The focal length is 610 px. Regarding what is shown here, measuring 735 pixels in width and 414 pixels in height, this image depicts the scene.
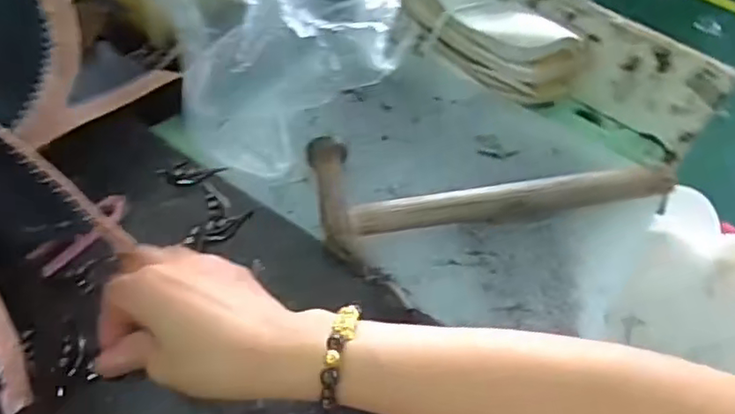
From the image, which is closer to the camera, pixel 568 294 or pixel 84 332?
pixel 84 332

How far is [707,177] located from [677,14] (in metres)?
0.535

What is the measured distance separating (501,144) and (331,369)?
0.826 ft

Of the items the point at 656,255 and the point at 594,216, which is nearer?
the point at 594,216

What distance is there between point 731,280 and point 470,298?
0.461 meters

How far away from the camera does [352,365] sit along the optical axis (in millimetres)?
279

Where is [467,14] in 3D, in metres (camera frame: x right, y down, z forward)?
(0.079, -0.152, 0.480)

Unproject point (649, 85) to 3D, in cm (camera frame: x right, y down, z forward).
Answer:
(22.2, -9.5, 47.7)

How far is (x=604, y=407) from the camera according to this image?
0.826 ft

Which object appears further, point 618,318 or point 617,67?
point 618,318

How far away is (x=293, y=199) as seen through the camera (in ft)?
1.379

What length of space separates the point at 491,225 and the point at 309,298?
0.443 ft

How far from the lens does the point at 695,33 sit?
170.2 cm

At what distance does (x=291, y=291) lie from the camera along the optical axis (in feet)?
1.228

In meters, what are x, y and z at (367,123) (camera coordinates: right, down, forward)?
(0.000, -0.064, 0.466)

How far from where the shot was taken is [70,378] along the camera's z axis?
0.333m

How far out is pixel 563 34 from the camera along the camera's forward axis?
17.92 inches

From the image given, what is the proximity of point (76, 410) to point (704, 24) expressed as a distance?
1893mm

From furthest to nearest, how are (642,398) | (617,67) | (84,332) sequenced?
(617,67) > (84,332) > (642,398)

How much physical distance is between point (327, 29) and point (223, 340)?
0.783 feet

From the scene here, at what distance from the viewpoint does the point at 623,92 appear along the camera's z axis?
1.624 feet

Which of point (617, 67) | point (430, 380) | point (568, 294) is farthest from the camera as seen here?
point (617, 67)

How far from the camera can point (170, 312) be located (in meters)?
0.294
